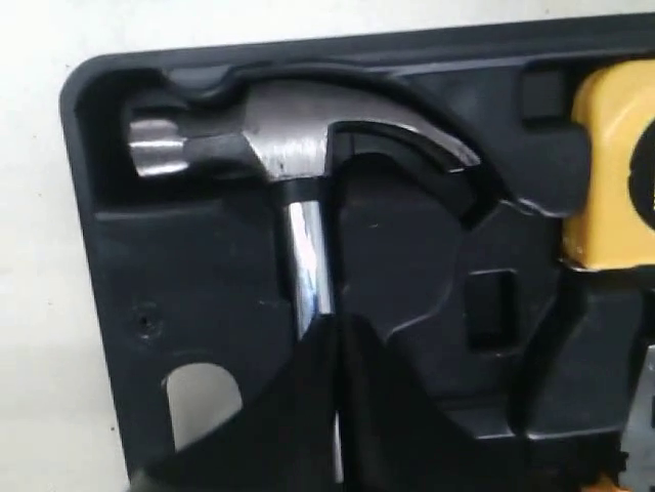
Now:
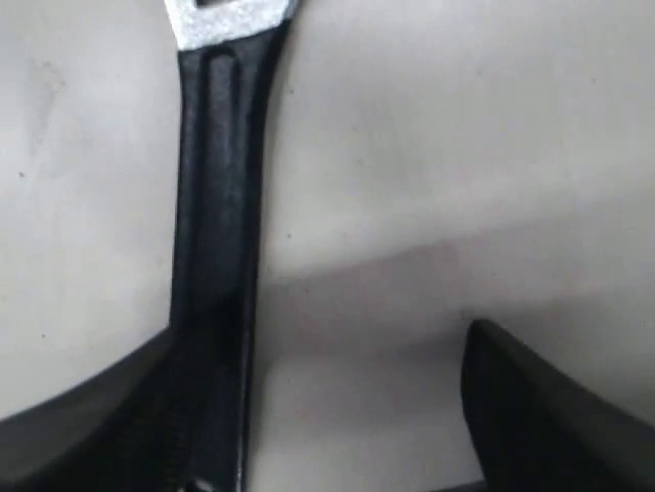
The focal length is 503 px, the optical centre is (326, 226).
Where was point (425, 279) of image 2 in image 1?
out of view
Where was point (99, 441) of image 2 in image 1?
on the gripper
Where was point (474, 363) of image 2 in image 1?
on the gripper
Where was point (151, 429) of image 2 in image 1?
on the gripper
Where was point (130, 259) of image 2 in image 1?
out of view
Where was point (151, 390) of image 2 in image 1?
on the gripper
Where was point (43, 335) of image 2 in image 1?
out of view
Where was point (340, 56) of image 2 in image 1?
out of view
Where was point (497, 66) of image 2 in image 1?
out of view
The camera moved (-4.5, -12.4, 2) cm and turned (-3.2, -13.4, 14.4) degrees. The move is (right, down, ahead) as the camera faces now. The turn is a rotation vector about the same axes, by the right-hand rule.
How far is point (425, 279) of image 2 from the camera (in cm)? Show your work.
Match in image 1: out of view, so can't triangulate
Depth ≈ 12.4 cm
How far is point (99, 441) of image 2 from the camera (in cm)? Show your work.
Match in image 1: it moves with the camera, so can't triangulate
Depth ≈ 6.4 cm
